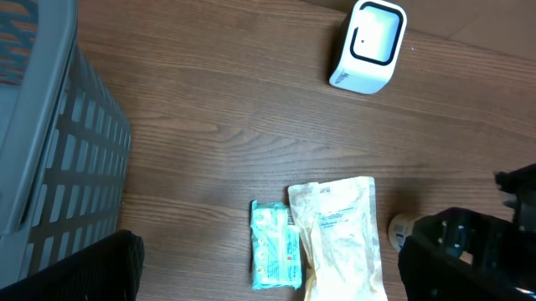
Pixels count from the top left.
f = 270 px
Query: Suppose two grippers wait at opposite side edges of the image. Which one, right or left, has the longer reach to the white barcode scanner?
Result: Left
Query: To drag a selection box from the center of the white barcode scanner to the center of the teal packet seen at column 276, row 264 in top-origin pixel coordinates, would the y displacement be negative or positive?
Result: Positive
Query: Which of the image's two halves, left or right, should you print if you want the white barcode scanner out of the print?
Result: Left
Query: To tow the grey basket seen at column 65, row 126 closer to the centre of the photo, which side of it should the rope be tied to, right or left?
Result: Right
